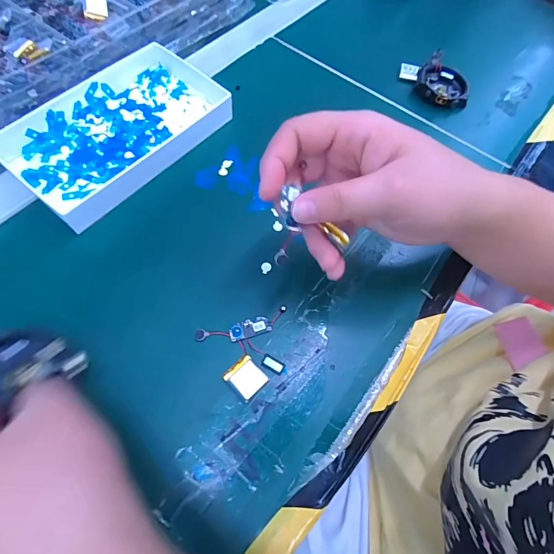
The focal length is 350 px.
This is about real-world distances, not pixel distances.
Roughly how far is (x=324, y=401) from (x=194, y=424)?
8.2 centimetres

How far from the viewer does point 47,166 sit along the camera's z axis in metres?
0.294

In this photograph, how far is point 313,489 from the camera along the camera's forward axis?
8.02 inches

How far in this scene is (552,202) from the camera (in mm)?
226

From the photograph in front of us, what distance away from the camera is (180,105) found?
1.081 ft

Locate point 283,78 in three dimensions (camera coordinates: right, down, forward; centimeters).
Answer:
(0.7, -21.1, 37.8)

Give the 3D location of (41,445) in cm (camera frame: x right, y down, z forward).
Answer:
(-9.3, 6.7, 14.0)

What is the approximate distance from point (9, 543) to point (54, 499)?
0.051 ft

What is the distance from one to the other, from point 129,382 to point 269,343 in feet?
0.306

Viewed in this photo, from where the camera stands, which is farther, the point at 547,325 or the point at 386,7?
the point at 386,7

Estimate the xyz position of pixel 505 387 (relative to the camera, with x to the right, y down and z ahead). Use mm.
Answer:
(186, 90, 289)

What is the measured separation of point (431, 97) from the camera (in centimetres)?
35.2

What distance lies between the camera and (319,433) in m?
0.218

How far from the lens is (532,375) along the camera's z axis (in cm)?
29.1

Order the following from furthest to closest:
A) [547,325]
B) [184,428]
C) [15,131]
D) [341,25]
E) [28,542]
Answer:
1. [341,25]
2. [547,325]
3. [15,131]
4. [184,428]
5. [28,542]

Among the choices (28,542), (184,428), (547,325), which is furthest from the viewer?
(547,325)

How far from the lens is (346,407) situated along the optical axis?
22.6 cm

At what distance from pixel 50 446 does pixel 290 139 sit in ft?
0.582

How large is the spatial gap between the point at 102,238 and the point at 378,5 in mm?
439

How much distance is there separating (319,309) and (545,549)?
163 millimetres

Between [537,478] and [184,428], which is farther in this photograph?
[184,428]

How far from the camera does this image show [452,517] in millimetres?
229
